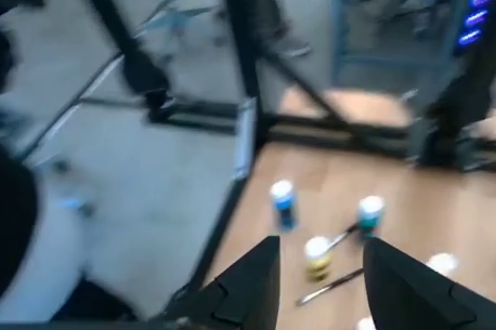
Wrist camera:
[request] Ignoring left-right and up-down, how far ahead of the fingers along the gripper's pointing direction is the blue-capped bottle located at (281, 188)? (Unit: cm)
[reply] It's 42.1 cm.
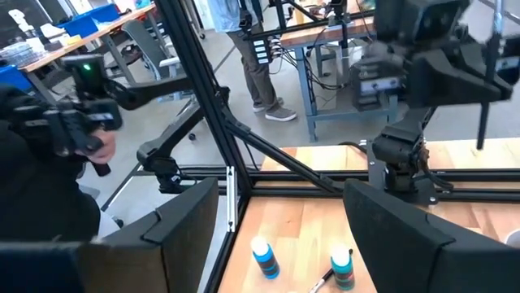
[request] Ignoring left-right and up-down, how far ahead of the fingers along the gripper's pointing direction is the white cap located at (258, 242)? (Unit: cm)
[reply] It's 27.8 cm.
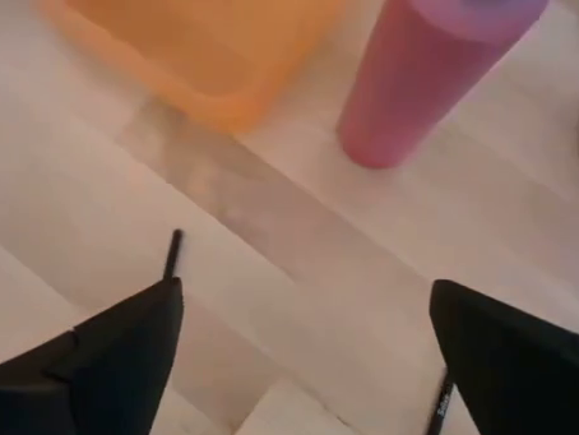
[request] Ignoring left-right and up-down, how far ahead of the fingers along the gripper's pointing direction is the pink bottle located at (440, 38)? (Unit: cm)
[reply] It's 5.5 cm.
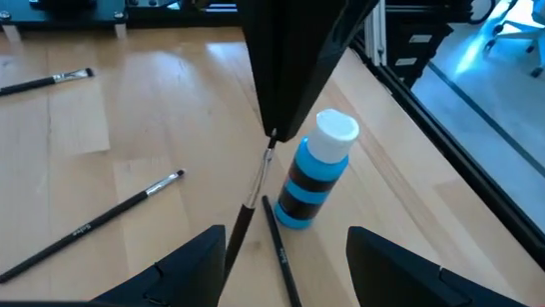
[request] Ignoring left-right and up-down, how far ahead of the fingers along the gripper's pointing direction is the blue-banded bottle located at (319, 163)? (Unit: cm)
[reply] It's 9.7 cm.
